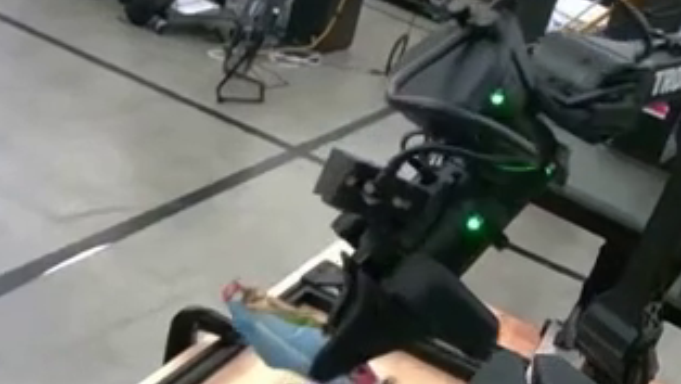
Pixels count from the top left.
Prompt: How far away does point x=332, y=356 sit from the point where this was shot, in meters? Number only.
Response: 0.44

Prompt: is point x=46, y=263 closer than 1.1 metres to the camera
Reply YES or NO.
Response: NO

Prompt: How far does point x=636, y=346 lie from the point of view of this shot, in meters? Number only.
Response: 0.69

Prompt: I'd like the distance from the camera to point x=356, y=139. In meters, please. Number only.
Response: 3.55

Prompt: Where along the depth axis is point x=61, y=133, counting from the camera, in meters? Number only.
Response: 2.94

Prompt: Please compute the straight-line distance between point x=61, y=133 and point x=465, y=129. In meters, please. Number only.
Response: 2.79

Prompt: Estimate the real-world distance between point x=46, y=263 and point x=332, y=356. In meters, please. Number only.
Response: 1.96

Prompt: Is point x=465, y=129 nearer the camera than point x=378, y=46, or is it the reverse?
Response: point x=465, y=129

